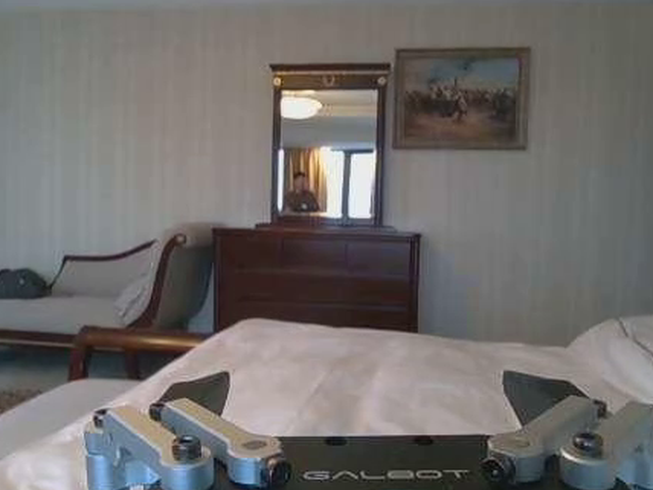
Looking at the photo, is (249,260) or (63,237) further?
(63,237)

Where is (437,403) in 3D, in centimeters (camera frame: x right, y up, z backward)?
(20.5, -29.4, -111.4)

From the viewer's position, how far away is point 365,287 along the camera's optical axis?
3135 mm

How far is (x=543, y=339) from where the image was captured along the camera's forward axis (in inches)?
134.92

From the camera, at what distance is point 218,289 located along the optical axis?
10.668 feet

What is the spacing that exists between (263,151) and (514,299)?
1707 millimetres

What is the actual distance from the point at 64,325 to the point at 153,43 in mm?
1762

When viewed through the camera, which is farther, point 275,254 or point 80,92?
point 80,92

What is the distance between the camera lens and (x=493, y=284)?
3.46m

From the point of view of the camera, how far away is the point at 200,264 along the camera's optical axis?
10.705ft

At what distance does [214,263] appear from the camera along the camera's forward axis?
3274mm

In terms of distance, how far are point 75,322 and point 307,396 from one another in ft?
7.62

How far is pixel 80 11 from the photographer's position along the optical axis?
12.195 feet

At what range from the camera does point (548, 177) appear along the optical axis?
3384 millimetres

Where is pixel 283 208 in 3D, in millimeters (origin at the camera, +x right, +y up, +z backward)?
(-258, 219, -3587)

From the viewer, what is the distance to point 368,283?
3.13 metres

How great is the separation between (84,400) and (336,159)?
7.353 feet

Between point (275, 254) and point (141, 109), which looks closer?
point (275, 254)

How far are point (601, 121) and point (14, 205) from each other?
11.749 ft

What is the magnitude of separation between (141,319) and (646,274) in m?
2.75

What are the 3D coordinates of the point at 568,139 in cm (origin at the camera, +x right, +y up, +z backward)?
(136.0, 59.3, -335.9)
